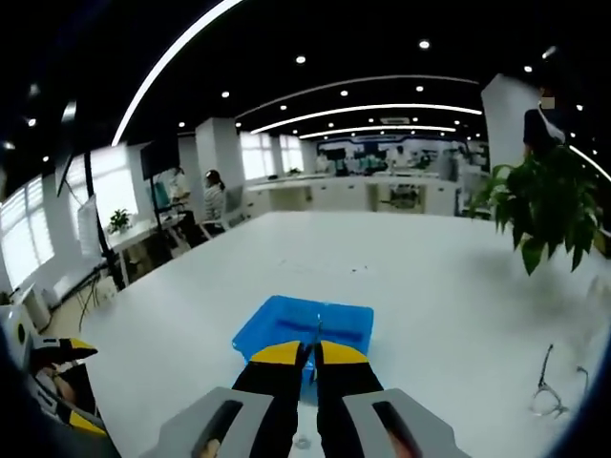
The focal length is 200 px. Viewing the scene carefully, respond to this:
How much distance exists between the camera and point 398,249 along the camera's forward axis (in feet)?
1.78

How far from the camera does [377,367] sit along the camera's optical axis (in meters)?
0.22

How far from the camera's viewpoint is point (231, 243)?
0.77m

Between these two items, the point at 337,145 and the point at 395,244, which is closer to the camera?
the point at 395,244

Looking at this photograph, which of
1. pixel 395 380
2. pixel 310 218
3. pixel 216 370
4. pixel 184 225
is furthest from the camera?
pixel 184 225

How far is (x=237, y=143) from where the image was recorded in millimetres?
4068

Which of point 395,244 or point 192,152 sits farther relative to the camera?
point 192,152

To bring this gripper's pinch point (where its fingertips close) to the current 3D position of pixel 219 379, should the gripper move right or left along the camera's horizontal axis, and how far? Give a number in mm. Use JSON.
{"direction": "left", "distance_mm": 131}

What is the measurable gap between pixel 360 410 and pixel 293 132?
6.37m

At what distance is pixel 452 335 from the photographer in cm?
23.5

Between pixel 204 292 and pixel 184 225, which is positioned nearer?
pixel 204 292

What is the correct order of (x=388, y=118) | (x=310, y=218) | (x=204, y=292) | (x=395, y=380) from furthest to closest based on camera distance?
(x=388, y=118)
(x=310, y=218)
(x=204, y=292)
(x=395, y=380)

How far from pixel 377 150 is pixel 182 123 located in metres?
4.91

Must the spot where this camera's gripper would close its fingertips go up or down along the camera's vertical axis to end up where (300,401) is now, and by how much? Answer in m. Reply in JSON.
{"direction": "down", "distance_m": 0.127}

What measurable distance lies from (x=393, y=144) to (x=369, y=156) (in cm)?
77.2

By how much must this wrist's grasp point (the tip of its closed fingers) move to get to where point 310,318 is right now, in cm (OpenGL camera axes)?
(0.1, -5.5, -18.2)

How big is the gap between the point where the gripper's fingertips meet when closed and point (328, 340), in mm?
179

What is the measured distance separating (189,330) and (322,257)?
38.5cm

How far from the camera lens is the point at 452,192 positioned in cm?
194.0

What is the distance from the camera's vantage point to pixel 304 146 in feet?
18.06

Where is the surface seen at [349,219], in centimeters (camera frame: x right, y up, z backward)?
(18.4, 10.9, -86.3)

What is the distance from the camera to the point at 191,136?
155.61 inches

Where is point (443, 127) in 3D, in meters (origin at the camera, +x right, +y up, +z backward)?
(3.678, 3.189, -3.862)

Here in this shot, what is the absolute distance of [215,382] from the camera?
21.8 cm

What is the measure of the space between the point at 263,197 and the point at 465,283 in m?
3.31

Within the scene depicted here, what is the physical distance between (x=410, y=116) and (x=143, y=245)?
6438mm

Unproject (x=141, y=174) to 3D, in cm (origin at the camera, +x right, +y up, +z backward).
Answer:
(-367.6, 157.4, -315.8)
